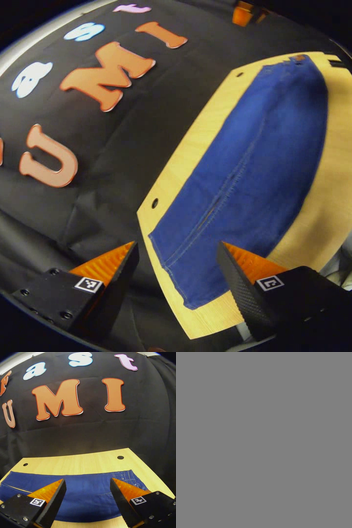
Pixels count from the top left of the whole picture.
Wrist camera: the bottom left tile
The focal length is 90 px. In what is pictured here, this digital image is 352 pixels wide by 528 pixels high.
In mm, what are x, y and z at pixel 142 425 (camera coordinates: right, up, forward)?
(467, 146, 634)

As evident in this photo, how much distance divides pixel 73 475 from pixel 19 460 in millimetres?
677

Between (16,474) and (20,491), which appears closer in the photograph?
(20,491)

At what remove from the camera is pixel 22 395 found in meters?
0.458

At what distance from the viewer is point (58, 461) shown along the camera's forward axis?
2.114 feet

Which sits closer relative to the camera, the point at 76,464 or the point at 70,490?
the point at 70,490

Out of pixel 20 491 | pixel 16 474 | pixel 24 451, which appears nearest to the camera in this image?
pixel 20 491

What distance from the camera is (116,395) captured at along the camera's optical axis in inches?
20.96

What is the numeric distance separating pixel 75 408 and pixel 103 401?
0.201 metres

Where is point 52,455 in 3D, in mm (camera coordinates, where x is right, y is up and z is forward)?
(-310, -152, 718)

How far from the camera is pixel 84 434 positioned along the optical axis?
648mm

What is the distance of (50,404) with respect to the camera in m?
0.524

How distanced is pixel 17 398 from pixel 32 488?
0.748 m

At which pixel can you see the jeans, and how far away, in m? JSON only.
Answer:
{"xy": [85, 497], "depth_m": 0.309}

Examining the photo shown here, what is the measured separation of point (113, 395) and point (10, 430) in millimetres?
932

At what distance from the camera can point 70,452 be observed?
0.711 m

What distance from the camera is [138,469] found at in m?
0.452

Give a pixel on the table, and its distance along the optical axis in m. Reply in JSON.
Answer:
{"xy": [79, 464], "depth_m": 0.594}

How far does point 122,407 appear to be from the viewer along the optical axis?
22.49 inches
